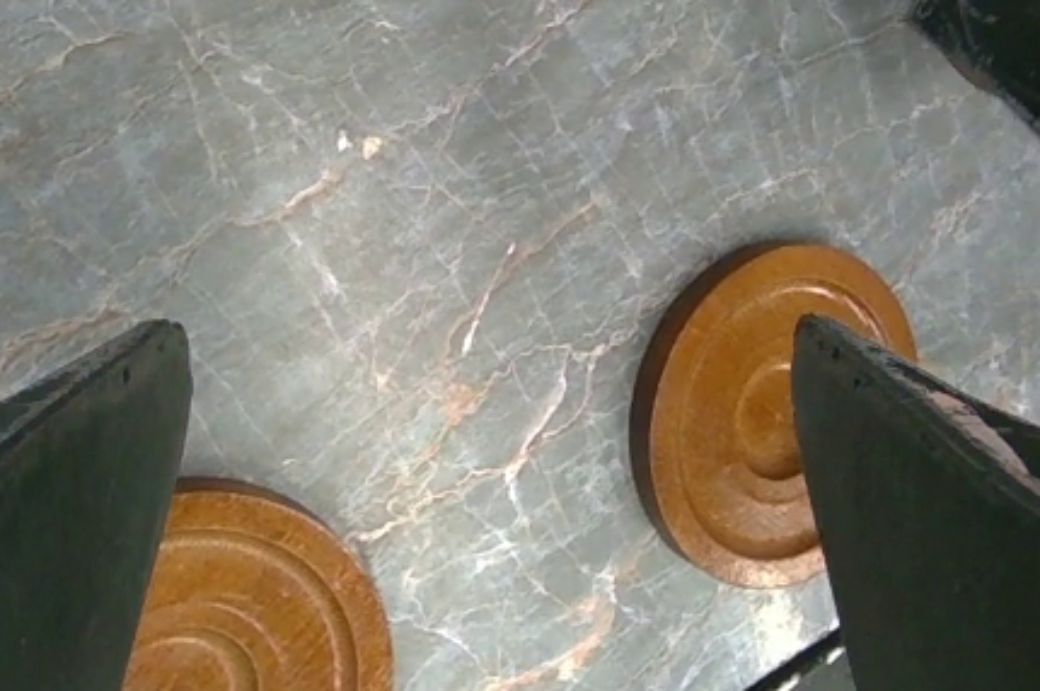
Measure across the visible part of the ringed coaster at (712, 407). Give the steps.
Actual span ≈ 10.4 cm
Opposite edges: (691, 561), (826, 248)
Span in the image = √((826 − 691)² + (561 − 248)²) = 341 px
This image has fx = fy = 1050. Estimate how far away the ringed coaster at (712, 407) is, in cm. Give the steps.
Distance = focal length × actual span ÷ span in the image = 1050 × 10.4 ÷ 341 = 32.0 cm
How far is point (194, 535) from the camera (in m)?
0.245
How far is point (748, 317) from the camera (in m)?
0.316
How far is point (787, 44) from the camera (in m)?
0.328
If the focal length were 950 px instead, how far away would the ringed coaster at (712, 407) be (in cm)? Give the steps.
Distance = focal length × actual span ÷ span in the image = 950 × 10.4 ÷ 341 = 29.0 cm
